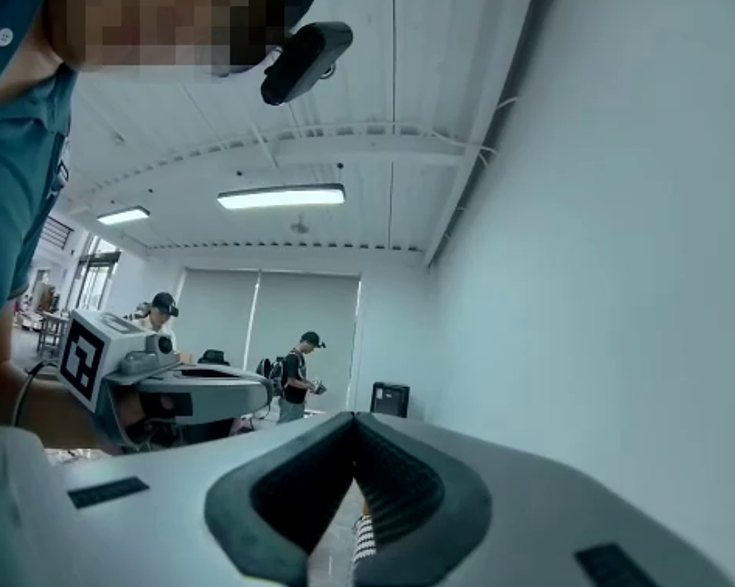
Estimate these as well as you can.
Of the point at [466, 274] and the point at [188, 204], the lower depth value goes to the point at [466, 274].
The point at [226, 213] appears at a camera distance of 8.9 feet.
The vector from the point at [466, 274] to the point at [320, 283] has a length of 7.4 feet.
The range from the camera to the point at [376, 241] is 10.6 feet.
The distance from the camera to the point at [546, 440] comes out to 2.4 feet.
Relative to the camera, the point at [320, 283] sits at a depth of 11.7 feet.
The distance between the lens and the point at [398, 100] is 4.3 feet.
